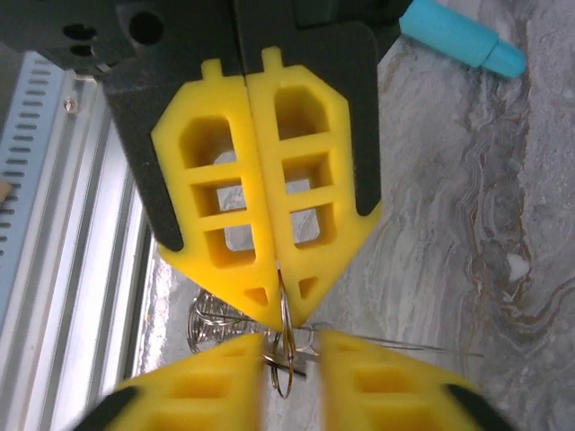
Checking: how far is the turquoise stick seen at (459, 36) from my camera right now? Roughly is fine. approximately 30cm
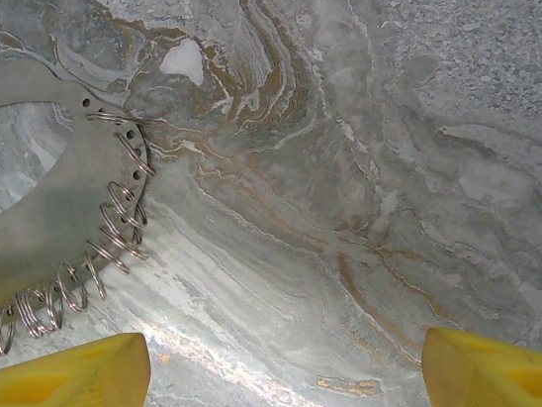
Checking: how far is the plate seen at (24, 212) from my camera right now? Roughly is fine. approximately 18cm
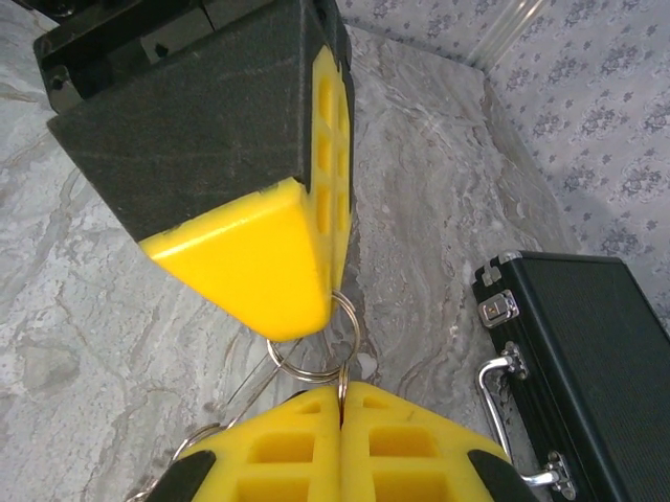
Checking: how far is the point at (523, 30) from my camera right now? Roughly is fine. approximately 73cm
